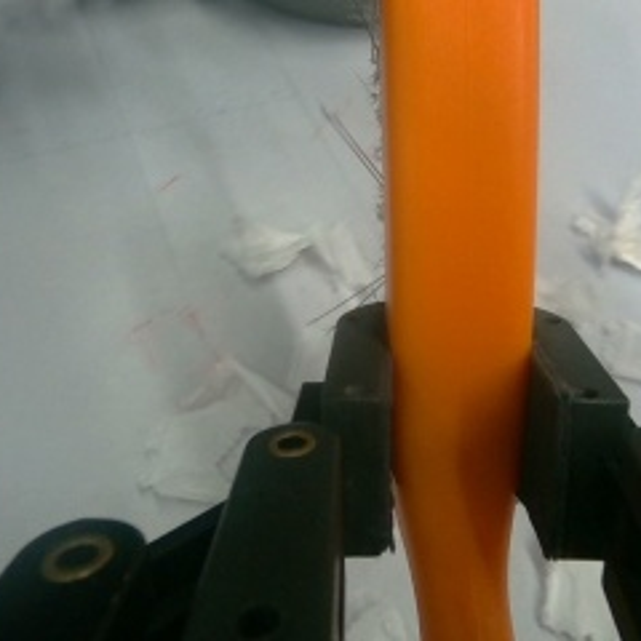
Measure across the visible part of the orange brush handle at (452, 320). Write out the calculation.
Actual span ≈ 2.1 cm
Edges: (391, 320), (530, 320)
Apparent span = 530 - 391 = 139 px
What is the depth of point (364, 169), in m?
0.298
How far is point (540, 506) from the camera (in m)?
0.083
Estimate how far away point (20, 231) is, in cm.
25.6
